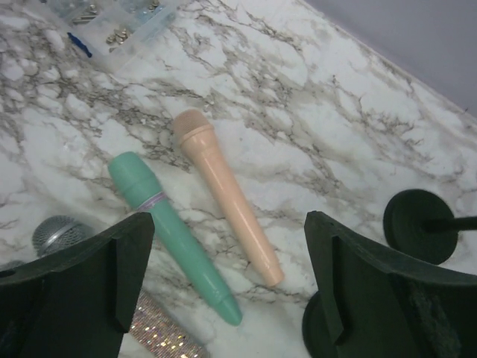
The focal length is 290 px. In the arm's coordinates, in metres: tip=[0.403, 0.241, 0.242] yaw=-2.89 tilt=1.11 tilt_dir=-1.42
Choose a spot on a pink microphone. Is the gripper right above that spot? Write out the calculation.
Pink microphone: pixel (194, 132)
Going straight down, the gripper lands at: (201, 238)
Error right in the image ≈ -0.013 m
Error up in the image ≈ 0.119 m
Image right, in the arm's axes = (cos(yaw), sin(yaw)) = (cos(-2.89), sin(-2.89)) = (-0.969, -0.249)
Image up, in the arm's axes = (-sin(yaw), cos(yaw)) = (0.249, -0.969)
Move = error right × image right + error up × image up = -0.013 × (-0.969, -0.249) + 0.119 × (0.249, -0.969) = (0.042, -0.112) m
Target = tip + move = (0.403, 0.241) + (0.042, -0.112) = (0.445, 0.129) m
Distance to move = √(0.042² + (-0.112)²) = 0.120 m
Lined up (within 0.02 m)? 0.120 ≥ 0.02, so no
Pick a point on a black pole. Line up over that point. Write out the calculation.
Black pole: pixel (460, 224)
Going straight down, the gripper lands at: (201, 238)
Error right in the image ≈ 0.304 m
Error up in the image ≈ 0.011 m
Image right, in the arm's axes = (cos(yaw), sin(yaw)) = (cos(-2.89), sin(-2.89)) = (-0.969, -0.249)
Image up, in the arm's axes = (-sin(yaw), cos(yaw)) = (0.249, -0.969)
Move = error right × image right + error up × image up = 0.304 × (-0.969, -0.249) + 0.011 × (0.249, -0.969) = (-0.292, -0.086) m
Target = tip + move = (0.403, 0.241) + (-0.292, -0.086) = (0.111, 0.155) m
Distance to move = √((-0.292)² + (-0.086)²) = 0.304 m
Lined up before moving (within 0.02 m)? 0.304 ≥ 0.02, so no
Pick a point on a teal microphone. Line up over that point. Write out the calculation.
Teal microphone: pixel (136, 182)
Going straight down, the gripper lands at: (201, 238)
Error right in the image ≈ -0.075 m
Error up in the image ≈ 0.059 m
Image right, in the arm's axes = (cos(yaw), sin(yaw)) = (cos(-2.89), sin(-2.89)) = (-0.969, -0.249)
Image up, in the arm's axes = (-sin(yaw), cos(yaw)) = (0.249, -0.969)
Move = error right × image right + error up × image up = -0.075 × (-0.969, -0.249) + 0.059 × (0.249, -0.969) = (0.087, -0.038) m
Target = tip + move = (0.403, 0.241) + (0.087, -0.038) = (0.490, 0.203) m
Distance to move = √(0.087² + (-0.038)²) = 0.095 m
Lined up before moving (within 0.02 m)? 0.095 ≥ 0.02, so no
